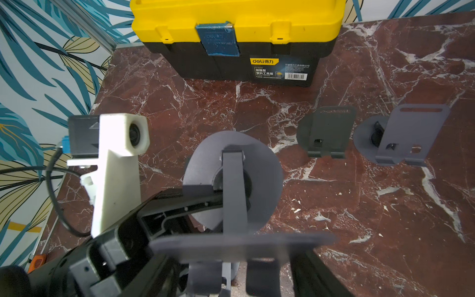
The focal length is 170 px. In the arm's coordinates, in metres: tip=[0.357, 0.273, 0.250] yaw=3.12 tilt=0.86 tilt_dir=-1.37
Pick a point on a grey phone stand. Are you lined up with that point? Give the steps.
Grey phone stand: at (232, 193)
Spot straight below the gripper: (249, 233)
Offset right in the picture: about -0.004 m
Offset up in the picture: about 0.026 m
Picture right, in the arm's axes = (cos(yaw), sin(yaw)) = (cos(3.12), sin(3.12)) = (-1.000, 0.022)
Picture up, in the arm's axes = (-sin(yaw), cos(yaw)) = (-0.022, -1.000)
Move = offset right * picture right + offset up * picture up = -0.004 * (-1.000, 0.022) + 0.026 * (-0.022, -1.000) = (0.003, -0.026) m
New position = tip + move = (0.357, 0.273) + (0.003, -0.026) = (0.360, 0.247) m
Length of the move = sqrt(0.003^2 + (-0.026)^2) = 0.026 m
Lined up (within 0.02 m)? 0.026 >= 0.02, so no
